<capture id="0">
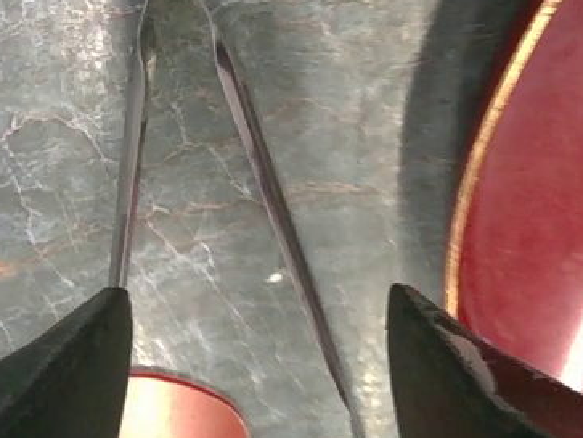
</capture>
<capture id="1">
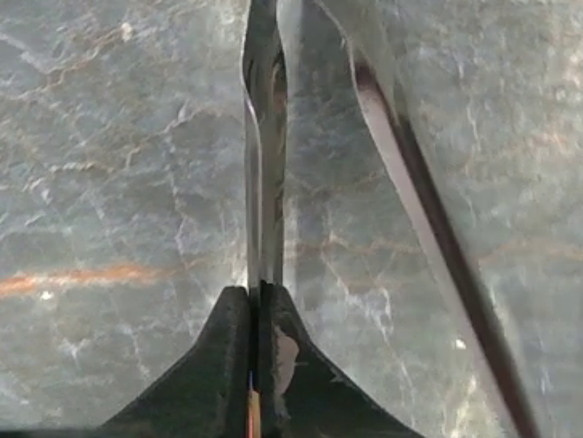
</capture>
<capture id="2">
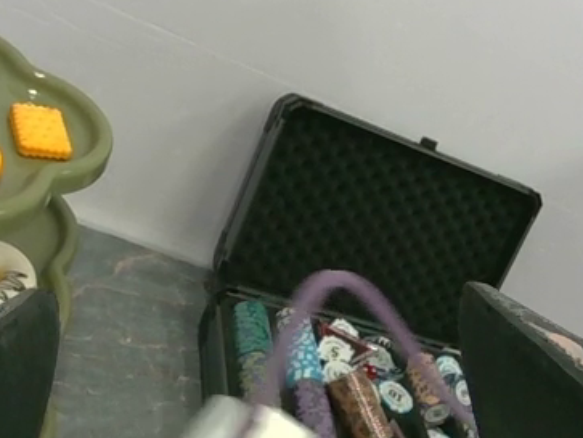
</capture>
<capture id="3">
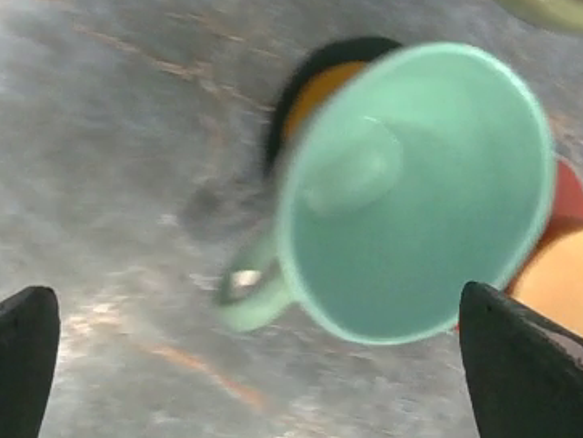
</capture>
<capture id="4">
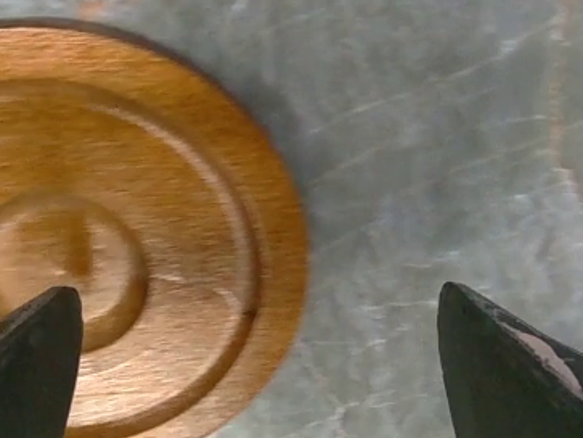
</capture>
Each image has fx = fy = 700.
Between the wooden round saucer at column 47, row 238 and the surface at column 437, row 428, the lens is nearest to the wooden round saucer at column 47, row 238.
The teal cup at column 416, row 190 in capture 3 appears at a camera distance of 26 centimeters.
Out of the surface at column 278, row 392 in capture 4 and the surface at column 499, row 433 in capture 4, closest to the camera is the surface at column 499, row 433 in capture 4.
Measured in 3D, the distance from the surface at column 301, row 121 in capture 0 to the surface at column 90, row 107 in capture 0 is 6 centimeters.
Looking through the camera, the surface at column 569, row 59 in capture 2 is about 75 centimeters away.
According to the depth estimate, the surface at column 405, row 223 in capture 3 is 26 centimeters from the camera.
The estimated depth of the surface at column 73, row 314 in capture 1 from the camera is 19 centimeters.
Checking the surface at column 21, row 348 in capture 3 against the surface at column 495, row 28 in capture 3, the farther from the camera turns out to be the surface at column 495, row 28 in capture 3.
